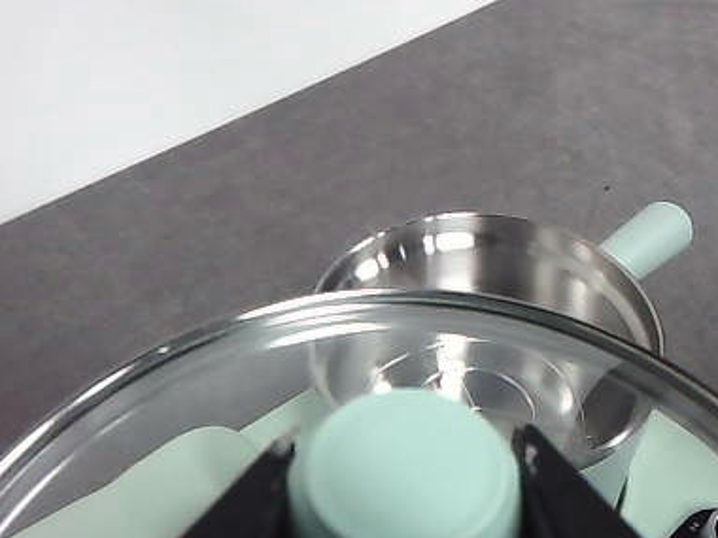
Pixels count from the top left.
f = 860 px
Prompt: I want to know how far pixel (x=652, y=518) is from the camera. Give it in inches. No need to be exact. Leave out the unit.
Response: 15

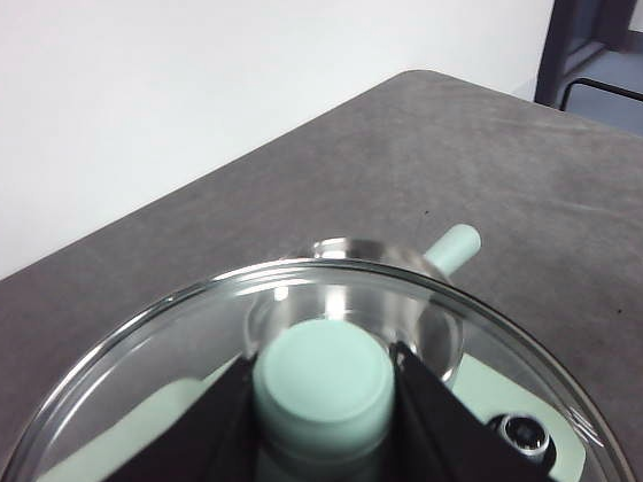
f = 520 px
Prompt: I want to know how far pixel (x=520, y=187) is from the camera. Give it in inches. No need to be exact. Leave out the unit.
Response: 28

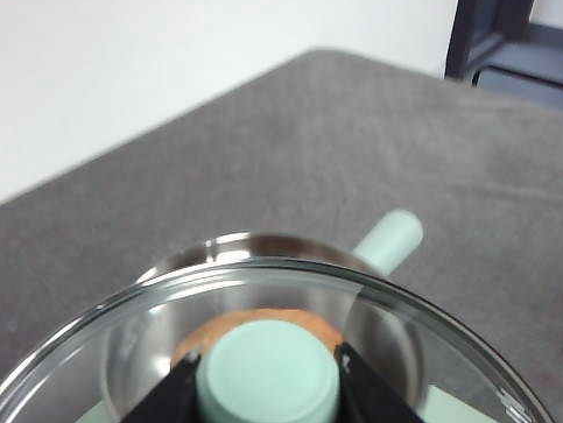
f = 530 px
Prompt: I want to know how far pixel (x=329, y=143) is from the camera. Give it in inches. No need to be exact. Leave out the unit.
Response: 27

